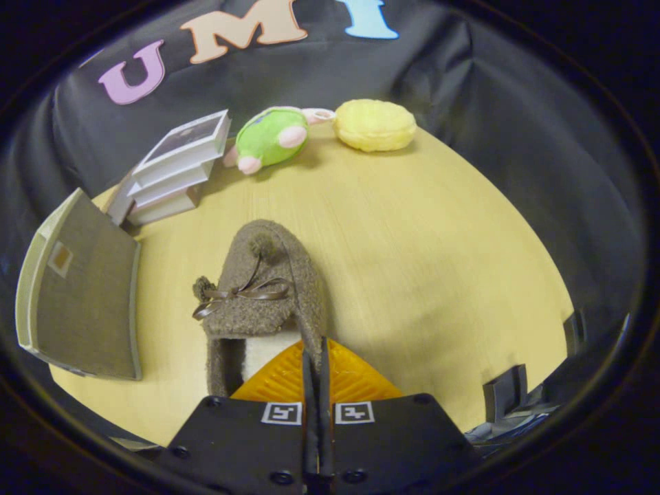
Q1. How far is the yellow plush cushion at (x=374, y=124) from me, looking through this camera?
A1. Maybe 352 millimeters.

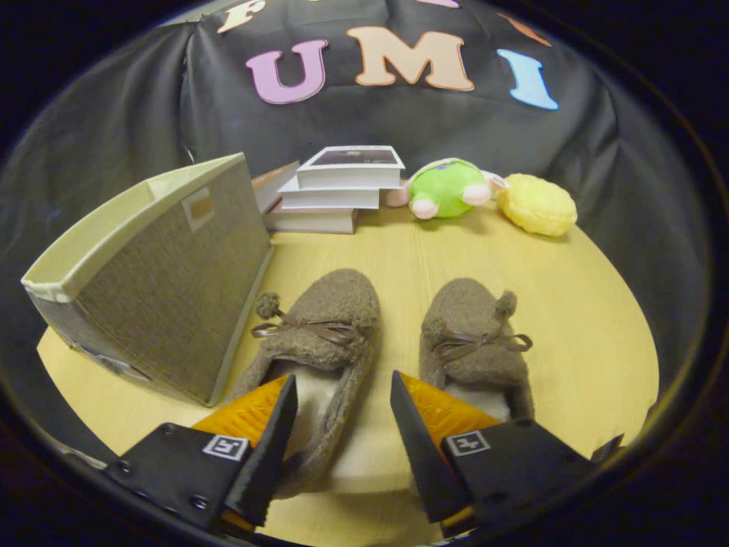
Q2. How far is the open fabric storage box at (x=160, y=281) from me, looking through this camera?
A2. Maybe 132 millimeters.

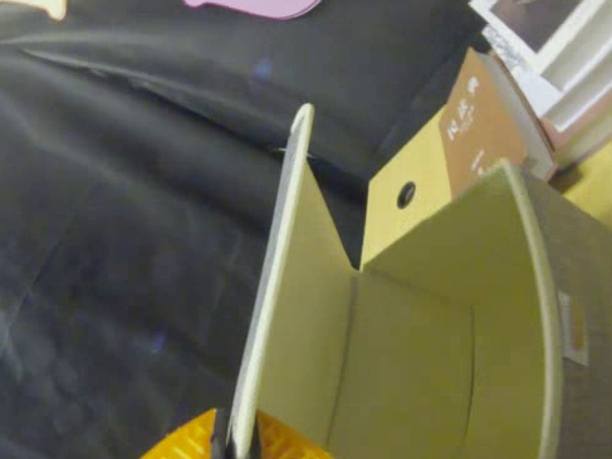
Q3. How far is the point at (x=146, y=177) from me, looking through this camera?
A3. Maybe 958 millimeters.

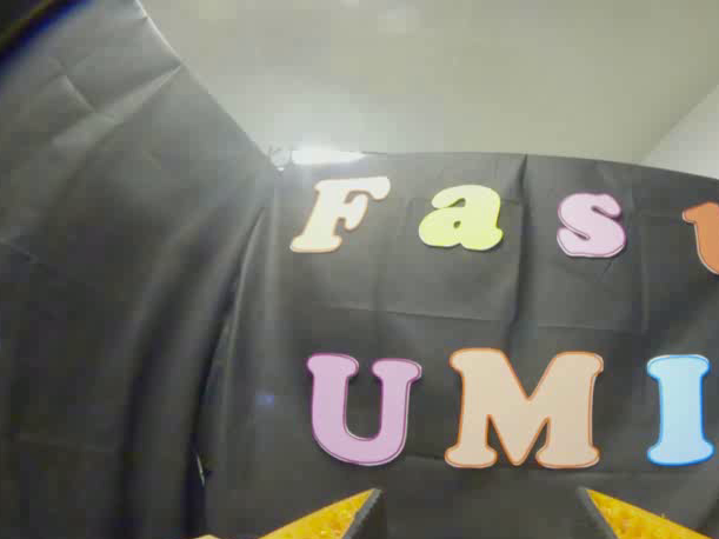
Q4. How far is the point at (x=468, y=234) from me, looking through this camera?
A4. Maybe 1099 millimeters.

